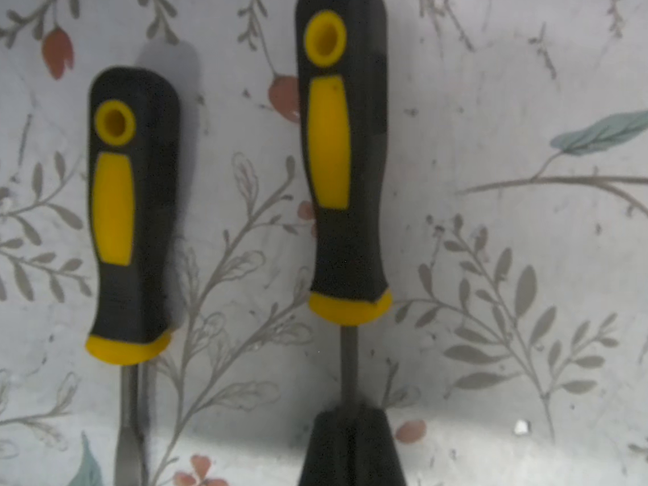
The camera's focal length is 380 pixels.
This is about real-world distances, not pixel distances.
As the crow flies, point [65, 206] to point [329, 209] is seven centimetres.
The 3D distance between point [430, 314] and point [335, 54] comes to six centimetres.
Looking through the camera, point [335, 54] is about seven centimetres away.
